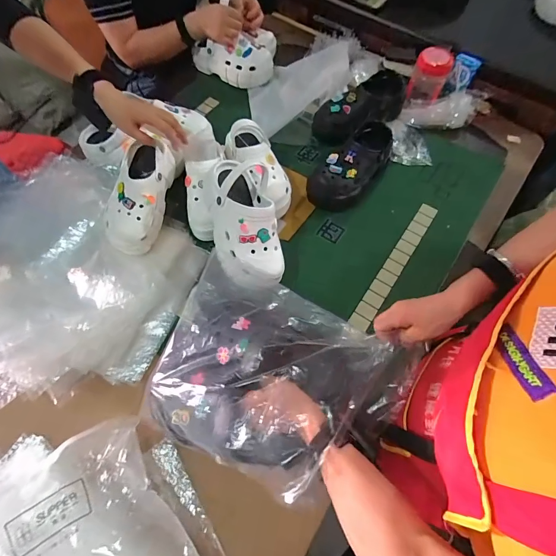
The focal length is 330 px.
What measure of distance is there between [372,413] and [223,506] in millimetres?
380

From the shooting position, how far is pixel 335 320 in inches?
19.62

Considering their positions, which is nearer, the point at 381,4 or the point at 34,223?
the point at 34,223

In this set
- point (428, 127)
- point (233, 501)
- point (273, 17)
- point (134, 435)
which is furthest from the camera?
point (273, 17)

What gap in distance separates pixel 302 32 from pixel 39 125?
1645 millimetres

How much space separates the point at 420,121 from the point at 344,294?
564 millimetres

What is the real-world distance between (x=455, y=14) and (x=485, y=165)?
2.220 feet

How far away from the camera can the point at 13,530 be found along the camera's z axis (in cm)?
47.1

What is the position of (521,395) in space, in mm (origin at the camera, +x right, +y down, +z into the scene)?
(145, 70, 197)

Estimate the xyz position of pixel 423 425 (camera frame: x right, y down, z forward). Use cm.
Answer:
(18.7, 18.8, 42.5)

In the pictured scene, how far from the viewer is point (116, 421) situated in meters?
0.580

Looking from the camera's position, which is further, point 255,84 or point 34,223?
point 255,84

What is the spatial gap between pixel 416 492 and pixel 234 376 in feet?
0.890

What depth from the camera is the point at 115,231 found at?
0.648m

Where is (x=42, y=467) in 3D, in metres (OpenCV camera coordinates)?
(-0.373, 0.300, 0.525)

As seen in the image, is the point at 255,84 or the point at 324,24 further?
the point at 324,24

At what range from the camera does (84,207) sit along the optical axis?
744mm

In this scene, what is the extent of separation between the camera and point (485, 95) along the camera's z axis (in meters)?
0.942

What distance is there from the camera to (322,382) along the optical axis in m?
0.416

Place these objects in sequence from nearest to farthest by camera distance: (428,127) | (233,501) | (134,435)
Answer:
1. (134,435)
2. (233,501)
3. (428,127)

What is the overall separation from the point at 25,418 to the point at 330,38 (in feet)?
4.452

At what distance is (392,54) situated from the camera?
1104 mm

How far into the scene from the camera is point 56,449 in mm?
540
